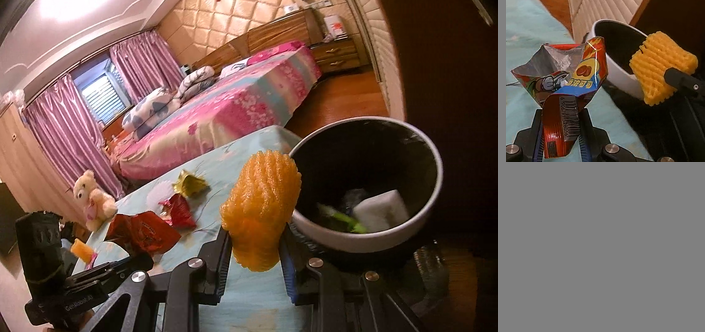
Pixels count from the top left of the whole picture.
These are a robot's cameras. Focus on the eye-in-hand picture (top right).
Q1. depth from camera for the torn colourful snack wrapper at [563, 83]
Give it in cm. A rough figure will do.
A1. 11 cm

Q2. How far does the torn colourful snack wrapper at [563, 83] sit from the surface at [704, 157]? Give it in cm. A rough figure will do.
A2. 70 cm

Q3. The surface at [699, 142] closer than the surface at [619, 112]? Reply YES or NO.
A3. NO

Q4. The surface at [619, 112] and the surface at [580, 9]: distance? Give it in cm. A rough figure will do.
A4. 122 cm

Q5. Can you tell how far the surface at [647, 25] is from the camera? Give it in cm. A rough figure will do.
A5. 57 cm

Q6. how far away is the surface at [580, 9] from the camera in this shot
Give it in cm. A rough figure will do.
A6. 130 cm

Q7. What is the depth value of the surface at [562, 21]? Give it in cm. A rough figure will do.
A7. 134 cm

